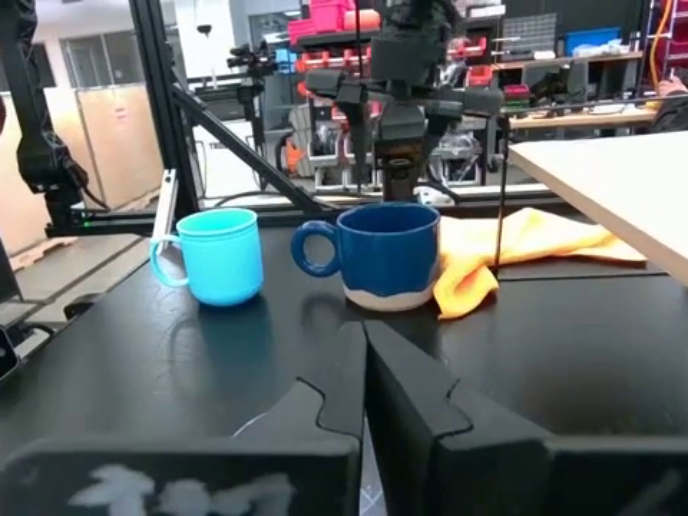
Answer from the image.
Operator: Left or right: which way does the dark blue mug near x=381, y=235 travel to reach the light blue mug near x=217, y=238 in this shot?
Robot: Left.
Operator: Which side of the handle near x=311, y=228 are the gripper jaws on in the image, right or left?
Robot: Right.
